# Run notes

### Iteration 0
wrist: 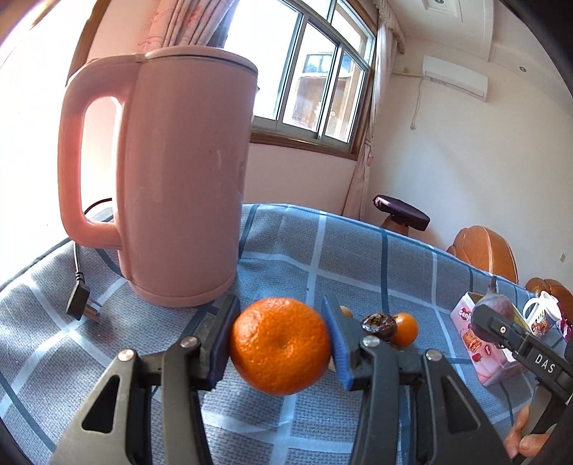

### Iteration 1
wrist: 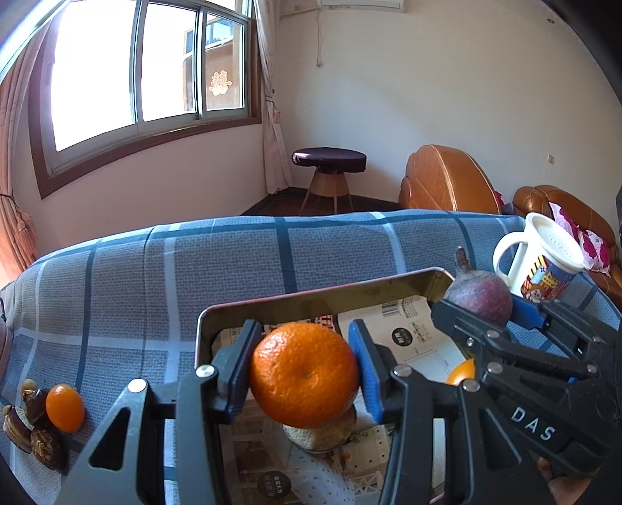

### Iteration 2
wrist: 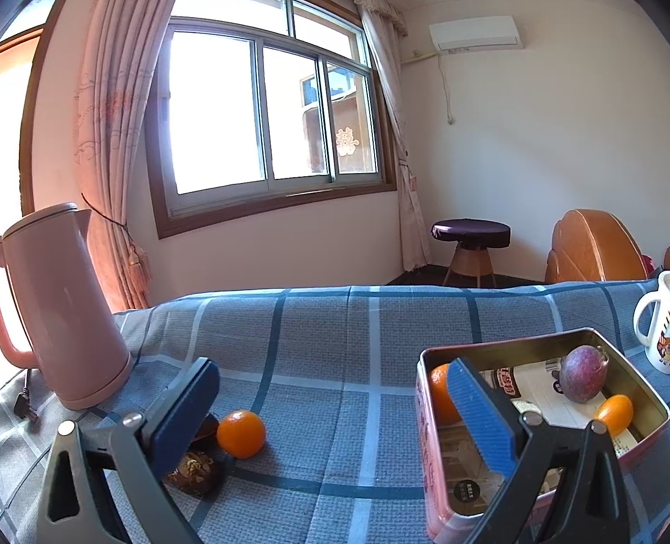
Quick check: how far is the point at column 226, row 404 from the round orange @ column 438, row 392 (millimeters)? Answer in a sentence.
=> A string stretched from the point at column 226, row 404 to the round orange @ column 438, row 392 would measure 188 mm.
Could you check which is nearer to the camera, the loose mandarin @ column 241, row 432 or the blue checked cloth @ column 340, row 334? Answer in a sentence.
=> In the comparison between the loose mandarin @ column 241, row 432 and the blue checked cloth @ column 340, row 334, the closer to the camera is the loose mandarin.
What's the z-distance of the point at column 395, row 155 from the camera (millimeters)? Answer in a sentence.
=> The camera's distance to the point at column 395, row 155 comes out to 2111 mm.
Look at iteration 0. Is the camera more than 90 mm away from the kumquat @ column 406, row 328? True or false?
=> true
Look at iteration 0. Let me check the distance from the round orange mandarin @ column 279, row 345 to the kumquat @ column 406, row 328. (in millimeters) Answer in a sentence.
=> Between the round orange mandarin @ column 279, row 345 and the kumquat @ column 406, row 328, the distance is 176 mm.
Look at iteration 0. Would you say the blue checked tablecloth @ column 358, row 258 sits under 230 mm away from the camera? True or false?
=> false
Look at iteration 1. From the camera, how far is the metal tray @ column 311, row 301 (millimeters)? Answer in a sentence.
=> Seen from the camera, the metal tray @ column 311, row 301 lies at a depth of 169 mm.
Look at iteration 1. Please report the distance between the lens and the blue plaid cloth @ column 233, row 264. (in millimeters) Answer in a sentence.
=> The blue plaid cloth @ column 233, row 264 lies at roughly 195 mm from the camera.
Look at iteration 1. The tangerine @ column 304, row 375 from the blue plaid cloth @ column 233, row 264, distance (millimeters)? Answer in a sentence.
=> From the tangerine @ column 304, row 375 to the blue plaid cloth @ column 233, row 264 it is 134 mm.
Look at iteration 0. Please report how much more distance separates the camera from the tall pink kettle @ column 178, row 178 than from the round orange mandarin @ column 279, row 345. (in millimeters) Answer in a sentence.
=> From the camera, the tall pink kettle @ column 178, row 178 is more distant than the round orange mandarin @ column 279, row 345 by 64 mm.
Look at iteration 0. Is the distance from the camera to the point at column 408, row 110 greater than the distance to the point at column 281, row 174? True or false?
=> true
